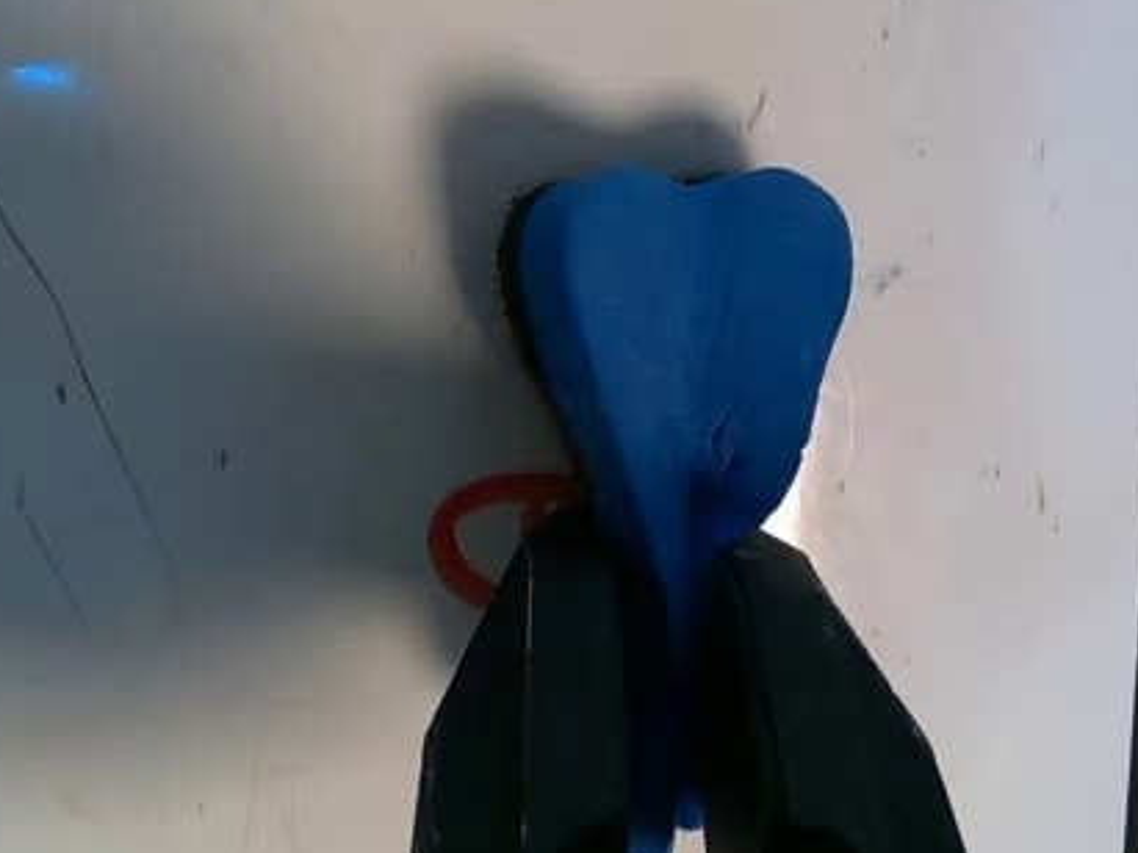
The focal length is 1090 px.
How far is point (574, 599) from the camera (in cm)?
9.7
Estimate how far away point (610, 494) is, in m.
0.107
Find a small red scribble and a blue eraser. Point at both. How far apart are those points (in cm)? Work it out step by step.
Small red scribble: pixel (477, 497), depth ≈ 13.2 cm
Blue eraser: pixel (685, 306), depth ≈ 10.5 cm
Difference across the image ≈ 2.9 cm
Depth difference = 13.2 − 10.5 = 2.7 cm
Distance = √(difference across the image² + depth difference²) = √(2.9² + 2.7²) = 4.0 cm
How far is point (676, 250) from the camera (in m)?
0.104
